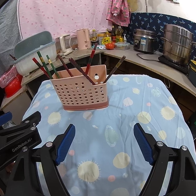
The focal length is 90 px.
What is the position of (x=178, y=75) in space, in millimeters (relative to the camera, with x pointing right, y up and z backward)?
(560, 167, -462)

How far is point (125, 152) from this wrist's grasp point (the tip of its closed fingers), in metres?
0.158

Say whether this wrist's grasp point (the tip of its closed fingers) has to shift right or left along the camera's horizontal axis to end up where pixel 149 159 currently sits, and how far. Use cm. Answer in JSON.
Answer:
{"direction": "right", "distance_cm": 3.4}

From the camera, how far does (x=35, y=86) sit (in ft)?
2.144

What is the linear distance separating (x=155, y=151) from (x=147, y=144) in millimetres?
11

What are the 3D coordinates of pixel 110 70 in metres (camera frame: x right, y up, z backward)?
(0.146, 0.336, -1.081)

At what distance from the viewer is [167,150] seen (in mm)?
55

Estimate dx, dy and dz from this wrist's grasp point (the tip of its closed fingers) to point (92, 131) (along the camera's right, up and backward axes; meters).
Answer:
(-0.027, -0.066, -0.158)

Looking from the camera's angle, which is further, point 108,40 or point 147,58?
point 108,40

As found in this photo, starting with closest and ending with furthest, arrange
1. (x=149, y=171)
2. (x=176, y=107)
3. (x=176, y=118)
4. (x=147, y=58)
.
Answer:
(x=149, y=171)
(x=176, y=118)
(x=176, y=107)
(x=147, y=58)

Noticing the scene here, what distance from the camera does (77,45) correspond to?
3.285 feet

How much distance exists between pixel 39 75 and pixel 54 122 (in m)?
0.462

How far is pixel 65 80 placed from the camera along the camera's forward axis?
10.70 inches

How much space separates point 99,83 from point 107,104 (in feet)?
0.291

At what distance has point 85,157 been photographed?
0.728 ft

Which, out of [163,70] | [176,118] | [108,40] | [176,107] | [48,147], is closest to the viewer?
[48,147]

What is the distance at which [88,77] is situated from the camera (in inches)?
10.07

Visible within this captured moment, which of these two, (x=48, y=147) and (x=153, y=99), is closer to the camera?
(x=48, y=147)

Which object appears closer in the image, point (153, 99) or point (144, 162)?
point (144, 162)

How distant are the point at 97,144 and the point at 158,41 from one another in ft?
4.086

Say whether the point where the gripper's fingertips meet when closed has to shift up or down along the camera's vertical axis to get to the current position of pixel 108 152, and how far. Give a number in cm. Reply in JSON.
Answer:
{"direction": "down", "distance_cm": 11.1}

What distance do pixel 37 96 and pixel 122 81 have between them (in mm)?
483

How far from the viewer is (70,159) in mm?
219

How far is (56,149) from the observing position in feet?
0.216

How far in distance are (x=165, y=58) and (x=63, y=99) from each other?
796 mm

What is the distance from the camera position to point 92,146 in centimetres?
24.8

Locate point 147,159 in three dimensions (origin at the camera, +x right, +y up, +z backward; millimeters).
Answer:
(45, -57, -64)
